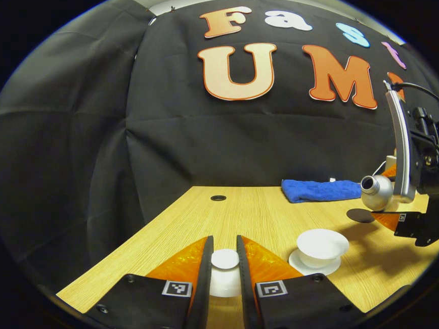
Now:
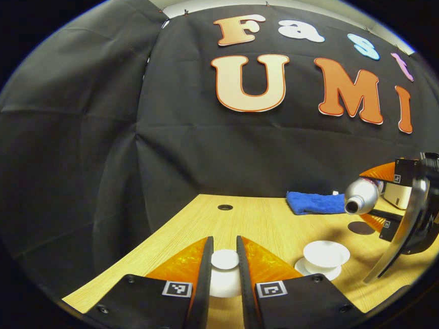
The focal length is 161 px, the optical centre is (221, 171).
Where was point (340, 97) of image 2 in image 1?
[331, 82]
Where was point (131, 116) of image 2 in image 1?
[120, 112]
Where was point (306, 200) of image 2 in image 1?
[302, 187]
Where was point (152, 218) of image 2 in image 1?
[146, 213]
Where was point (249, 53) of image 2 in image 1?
[235, 43]
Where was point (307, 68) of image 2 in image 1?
[296, 55]
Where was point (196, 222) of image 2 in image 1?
[188, 214]
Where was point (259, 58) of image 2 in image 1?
[246, 47]
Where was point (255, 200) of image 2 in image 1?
[249, 190]
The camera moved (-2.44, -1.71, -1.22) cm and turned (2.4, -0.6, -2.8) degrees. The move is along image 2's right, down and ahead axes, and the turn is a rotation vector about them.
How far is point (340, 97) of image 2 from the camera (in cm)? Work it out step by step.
Match in image 1: (331, 82)
Lens distortion: too large to triangulate
Depth ≈ 46.7 cm
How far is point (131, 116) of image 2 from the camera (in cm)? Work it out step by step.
Match in image 1: (120, 112)
Lens distortion: too large to triangulate
Depth ≈ 54.8 cm
